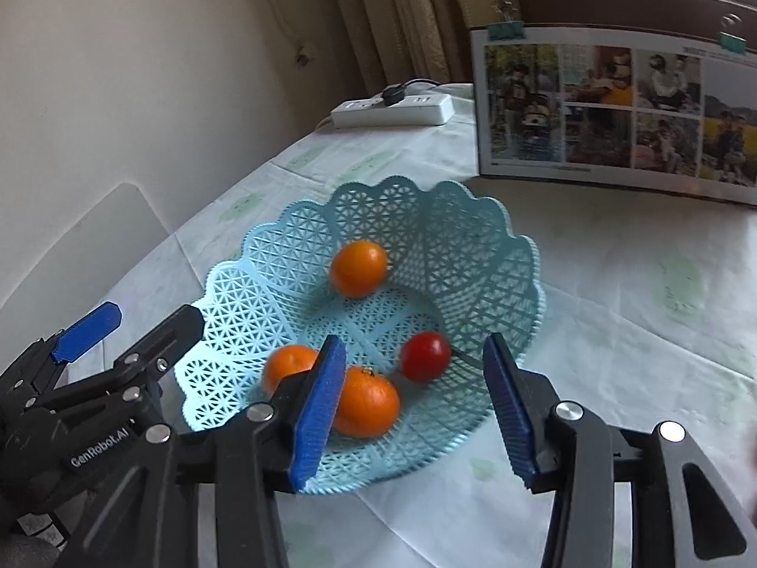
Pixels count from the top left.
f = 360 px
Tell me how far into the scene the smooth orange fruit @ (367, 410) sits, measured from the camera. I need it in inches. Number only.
6.2
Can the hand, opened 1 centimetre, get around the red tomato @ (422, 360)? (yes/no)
No.
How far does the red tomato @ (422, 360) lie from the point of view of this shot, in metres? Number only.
0.183
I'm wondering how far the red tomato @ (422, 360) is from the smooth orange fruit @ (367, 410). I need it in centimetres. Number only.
4.1
